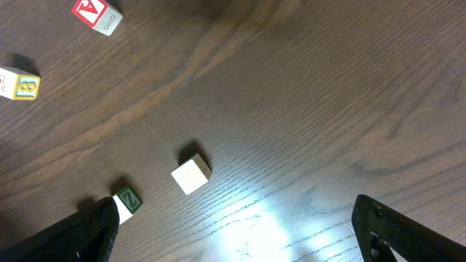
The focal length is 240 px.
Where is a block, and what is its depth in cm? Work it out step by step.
Pixel: (191, 174)
Edges: (178, 184), (206, 164)
Size in pixels = sqrt((206 - 178)^2 + (184 - 164)^2) = 34 px
Real size ≈ 3.7 cm
Depth = focal length * real size / size in pixels = 240 * 3.7 / 34 = 26.1 cm
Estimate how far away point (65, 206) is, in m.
0.302
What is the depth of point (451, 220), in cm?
27.4
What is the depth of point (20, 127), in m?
0.294
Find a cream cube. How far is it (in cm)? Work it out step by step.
Pixel: (20, 83)
Edges: (17, 99), (20, 70)
Size in pixels = sqrt((20 - 17)^2 + (99 - 70)^2) = 29 px
Real size ≈ 3.3 cm
Depth = focal length * real size / size in pixels = 240 * 3.3 / 29 = 27.3 cm
